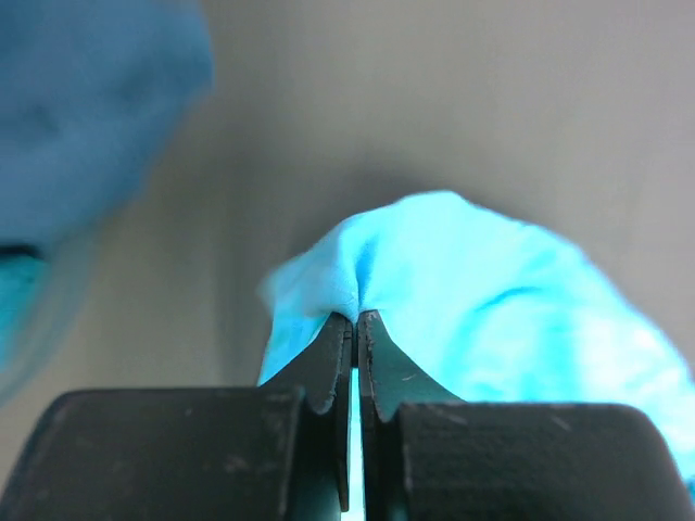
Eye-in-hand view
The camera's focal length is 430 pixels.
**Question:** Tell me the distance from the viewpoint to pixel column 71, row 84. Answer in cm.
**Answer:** From the viewpoint of this photo, pixel column 71, row 84 is 12.9 centimeters away.

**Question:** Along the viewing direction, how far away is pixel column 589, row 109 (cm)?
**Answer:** The camera is separated from pixel column 589, row 109 by 27.6 centimeters.

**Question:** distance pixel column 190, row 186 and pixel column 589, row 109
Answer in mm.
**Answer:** The real-world distance between pixel column 190, row 186 and pixel column 589, row 109 is approximately 253 millimeters.

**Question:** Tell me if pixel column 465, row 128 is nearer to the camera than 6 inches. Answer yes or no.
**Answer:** No.

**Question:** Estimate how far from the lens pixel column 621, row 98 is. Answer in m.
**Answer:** Along the camera's viewing axis, pixel column 621, row 98 is 0.283 meters out.

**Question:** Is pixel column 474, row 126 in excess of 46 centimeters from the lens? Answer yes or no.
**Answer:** No.

